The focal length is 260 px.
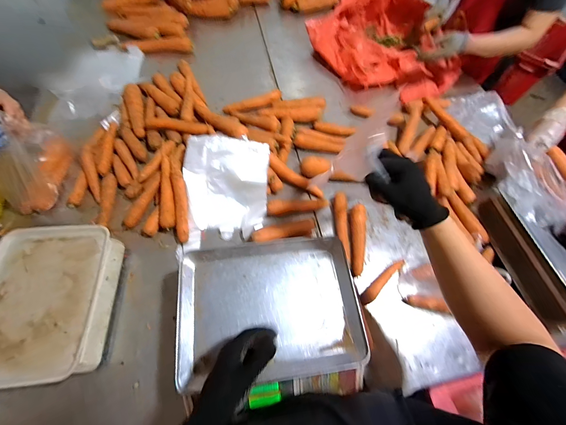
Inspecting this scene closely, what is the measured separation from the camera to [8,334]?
1.539ft

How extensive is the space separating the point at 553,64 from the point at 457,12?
92.6 cm

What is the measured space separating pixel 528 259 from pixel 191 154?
2.820 ft

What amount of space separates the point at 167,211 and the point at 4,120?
37.4 centimetres

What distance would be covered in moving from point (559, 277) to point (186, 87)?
110.1cm

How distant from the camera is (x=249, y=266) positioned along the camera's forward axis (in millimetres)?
516

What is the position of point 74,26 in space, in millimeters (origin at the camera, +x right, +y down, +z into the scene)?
(-1058, -939, 1305)

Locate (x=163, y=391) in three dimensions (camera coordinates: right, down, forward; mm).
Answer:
(-239, 356, 515)

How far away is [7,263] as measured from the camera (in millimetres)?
521

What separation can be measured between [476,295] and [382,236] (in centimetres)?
34.5

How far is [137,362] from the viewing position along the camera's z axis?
536mm

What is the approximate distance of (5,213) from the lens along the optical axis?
663mm

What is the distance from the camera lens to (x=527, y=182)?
61.9cm

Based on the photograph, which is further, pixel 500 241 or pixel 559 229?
pixel 500 241

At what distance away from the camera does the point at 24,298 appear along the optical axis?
1.634 ft

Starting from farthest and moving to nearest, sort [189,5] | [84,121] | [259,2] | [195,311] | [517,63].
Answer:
[517,63] → [259,2] → [189,5] → [84,121] → [195,311]

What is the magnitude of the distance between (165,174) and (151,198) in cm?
7.9

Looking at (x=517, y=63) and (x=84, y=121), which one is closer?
(x=84, y=121)

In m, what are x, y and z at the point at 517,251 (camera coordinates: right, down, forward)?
(0.571, 0.095, 0.628)

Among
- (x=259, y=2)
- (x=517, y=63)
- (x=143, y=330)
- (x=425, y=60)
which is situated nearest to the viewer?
(x=143, y=330)

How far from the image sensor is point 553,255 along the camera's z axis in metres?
0.568

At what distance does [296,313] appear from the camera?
1.596 ft

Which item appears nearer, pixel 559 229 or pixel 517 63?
pixel 559 229
